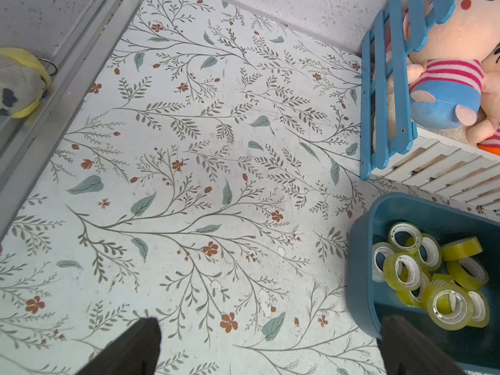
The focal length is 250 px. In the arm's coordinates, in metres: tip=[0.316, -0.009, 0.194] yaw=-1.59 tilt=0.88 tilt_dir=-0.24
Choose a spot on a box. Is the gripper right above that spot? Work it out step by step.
Box: pixel (357, 278)
Going straight down, the gripper lands at: (232, 310)
Error right in the picture ≈ 0.138 m
Error up in the picture ≈ 0.030 m
Picture right, in the arm's axes = (cos(yaw), sin(yaw)) = (cos(-1.59), sin(-1.59)) = (-0.019, -1.000)
Picture up, in the arm's axes = (-sin(yaw), cos(yaw)) = (1.000, -0.019)
Move = error right × picture right + error up × picture up = 0.138 × (-0.019, -1.000) + 0.030 × (1.000, -0.019) = (0.027, -0.139) m
New position = tip + move = (0.316, -0.009) + (0.027, -0.139) = (0.343, -0.148) m
Distance to move = √(0.027² + (-0.139)²) = 0.142 m
Lined up (within 0.02 m)? 0.142 ≥ 0.02, so no
